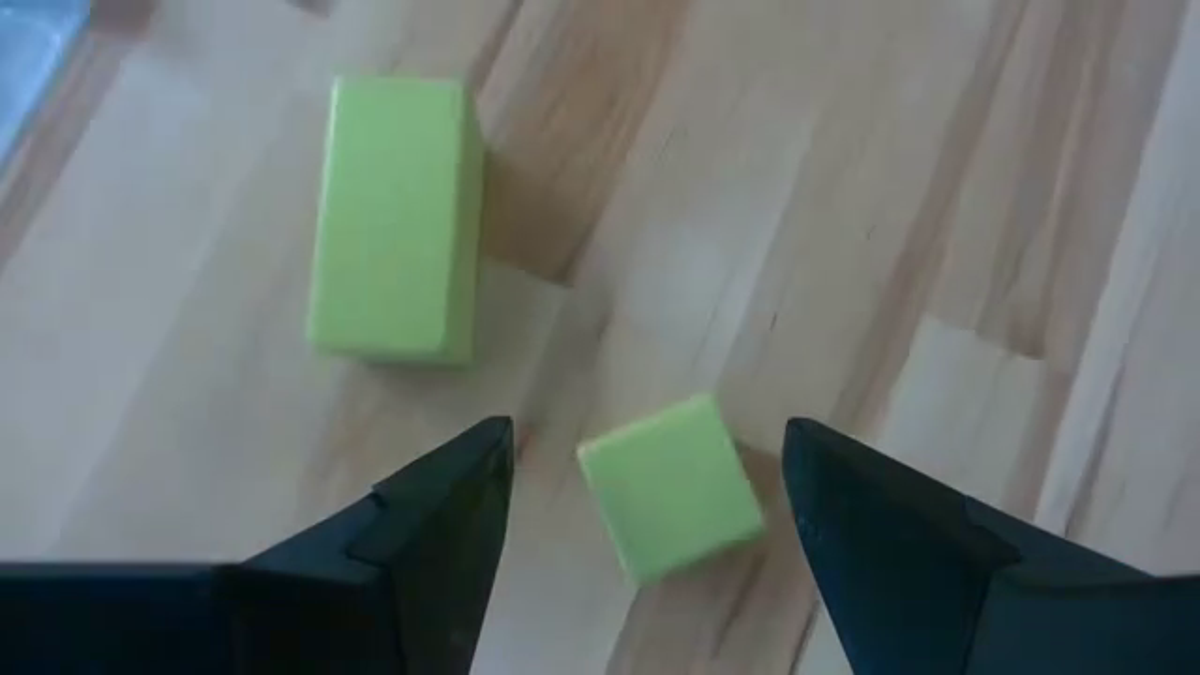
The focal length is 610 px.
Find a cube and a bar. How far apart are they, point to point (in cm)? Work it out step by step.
Cube: pixel (668, 486), depth: about 12.0 cm
Bar: pixel (392, 216), depth: about 12.5 cm
Difference across the image: about 7.8 cm
Depth difference = 12.5 - 12.0 = 0.5 cm
Distance = sqrt(difference across the image^2 + depth difference^2) = sqrt(7.8^2 + 0.5^2) = 7.8 cm
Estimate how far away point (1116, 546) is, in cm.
14.5
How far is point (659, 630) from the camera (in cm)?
13.9
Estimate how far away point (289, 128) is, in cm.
15.1
